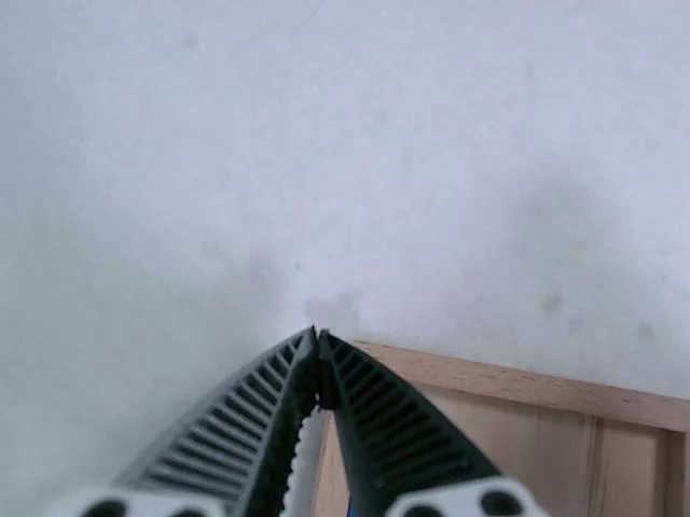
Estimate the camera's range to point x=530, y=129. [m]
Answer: 0.164m
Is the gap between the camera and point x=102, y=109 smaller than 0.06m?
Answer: no
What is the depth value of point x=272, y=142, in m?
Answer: 0.155m
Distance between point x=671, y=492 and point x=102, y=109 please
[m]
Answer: 0.213m
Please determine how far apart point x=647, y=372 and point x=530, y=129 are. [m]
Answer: 0.087m
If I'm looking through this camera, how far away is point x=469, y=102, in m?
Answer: 0.163m
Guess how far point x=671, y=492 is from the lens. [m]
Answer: 0.152m
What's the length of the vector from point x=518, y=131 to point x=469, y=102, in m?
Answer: 0.019m
